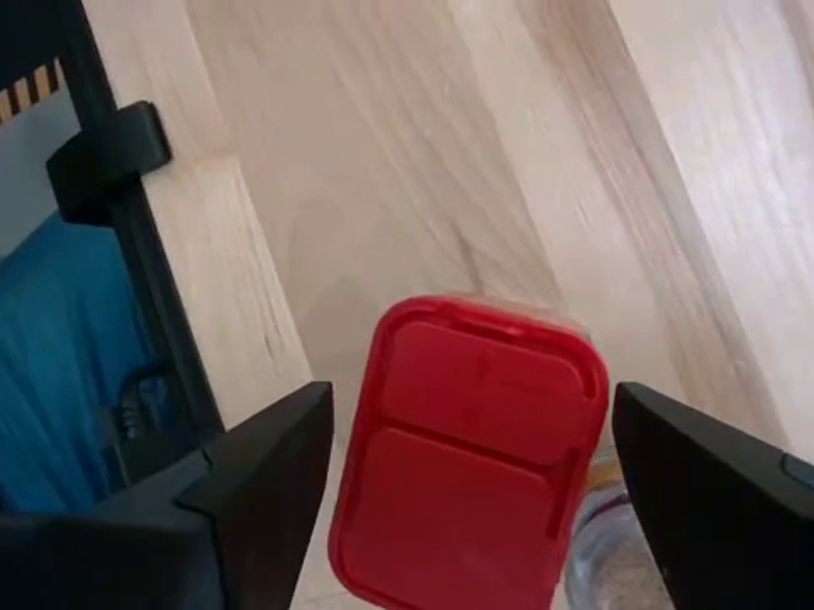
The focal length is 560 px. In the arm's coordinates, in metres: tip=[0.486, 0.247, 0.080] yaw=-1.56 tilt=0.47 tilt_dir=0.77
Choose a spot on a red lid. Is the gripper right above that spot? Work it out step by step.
Red lid: pixel (468, 449)
Where the gripper would land: (475, 398)
Gap right in the image ≈ 0.000 m
Gap up in the image ≈ -0.010 m
Image right, in the arm's axes = (cos(yaw), sin(yaw)) = (cos(-1.56), sin(-1.56)) = (0.011, -1.000)
Image up, in the arm's axes = (-sin(yaw), cos(yaw)) = (1.000, 0.011)
Move = gap right × image right + gap up × image up = 0.000 × (0.011, -1.000) + (-0.010) × (1.000, 0.011) = (-0.010, 0.000) m
New position = tip + move = (0.486, 0.247) + (-0.010, 0.000) = (0.476, 0.247) m
Distance to move = √((-0.010)² + 0.000²) = 0.010 m
Lined up (within 0.02 m)? 0.010 < 0.02, so yes
